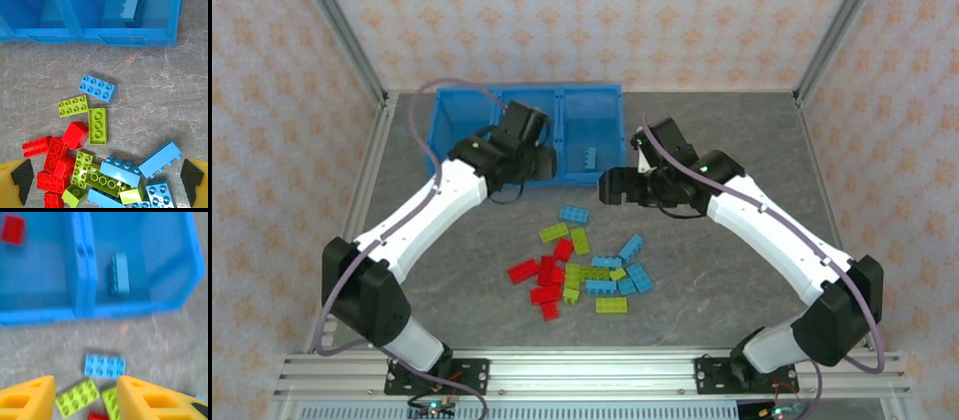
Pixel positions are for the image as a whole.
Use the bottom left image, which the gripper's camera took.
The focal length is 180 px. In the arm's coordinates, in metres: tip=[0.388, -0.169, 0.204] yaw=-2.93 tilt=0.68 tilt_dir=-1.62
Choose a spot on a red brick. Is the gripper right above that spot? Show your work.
Red brick: at (11, 229)
Spot straight below the gripper: (62, 364)
Error right in the image ≈ -0.087 m
Error up in the image ≈ 0.214 m
Image right, in the arm's axes = (cos(yaw), sin(yaw)) = (cos(-2.93), sin(-2.93)) = (-0.978, -0.210)
Image up, in the arm's axes = (-sin(yaw), cos(yaw)) = (0.210, -0.978)
Move = error right × image right + error up × image up = -0.087 × (-0.978, -0.210) + 0.214 × (0.210, -0.978) = (0.130, -0.191) m
Goal = tip + move = (0.388, -0.169) + (0.130, -0.191) = (0.518, -0.360) m
Distance to move = √(0.130² + (-0.191)²) = 0.231 m
Lined up (within 0.02 m)? 0.231 ≥ 0.02, so no
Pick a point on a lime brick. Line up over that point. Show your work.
Lime brick: at (77, 395)
Spot straight below the gripper: (62, 364)
Error right in the image ≈ 0.023 m
Error up in the image ≈ -0.047 m
Image right, in the arm's axes = (cos(yaw), sin(yaw)) = (cos(-2.93), sin(-2.93)) = (-0.978, -0.210)
Image up, in the arm's axes = (-sin(yaw), cos(yaw)) = (0.210, -0.978)
Move = error right × image right + error up × image up = 0.023 × (-0.978, -0.210) + (-0.047) × (0.210, -0.978) = (-0.032, 0.041) m
Goal = tip + move = (0.388, -0.169) + (-0.032, 0.041) = (0.356, -0.128) m
Distance to move = √((-0.032)² + 0.041²) = 0.052 m
Lined up already (within 0.02 m)? 0.052 ≥ 0.02, so no
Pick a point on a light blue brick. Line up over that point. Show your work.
Light blue brick: at (119, 274)
Spot straight below the gripper: (62, 364)
Error right in the image ≈ 0.088 m
Error up in the image ≈ 0.143 m
Image right, in the arm's axes = (cos(yaw), sin(yaw)) = (cos(-2.93), sin(-2.93)) = (-0.978, -0.210)
Image up, in the arm's axes = (-sin(yaw), cos(yaw)) = (0.210, -0.978)
Move = error right × image right + error up × image up = 0.088 × (-0.978, -0.210) + 0.143 × (0.210, -0.978) = (-0.056, -0.158) m
Goal = tip + move = (0.388, -0.169) + (-0.056, -0.158) = (0.332, -0.327) m
Distance to move = √((-0.056)² + (-0.158)²) = 0.168 m
Lined up already (within 0.02 m)? 0.168 ≥ 0.02, so no
